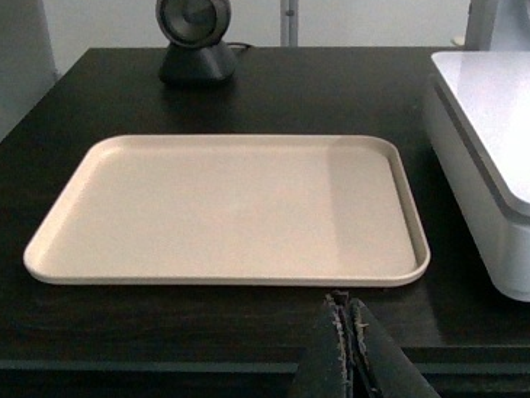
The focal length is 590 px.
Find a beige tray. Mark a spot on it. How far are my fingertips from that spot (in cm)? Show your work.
Where the fingertips would meet: at (339, 312), depth ≈ 10.0 cm
Beige tray: at (154, 209), depth ≈ 50.2 cm
Forward = object depth − fingertip depth = 50.2 − 10.0 = 40.2 cm
Right of the fingertips ≈ -12.3 cm
Down from the fingertips ≈ 0.3 cm
Total distance = √(forward² + right² + down²) = √(40.2² + (-12.3)² + 0.3²) = 42.0 cm
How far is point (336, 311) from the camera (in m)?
0.092
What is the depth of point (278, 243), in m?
0.460
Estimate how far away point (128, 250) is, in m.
0.455
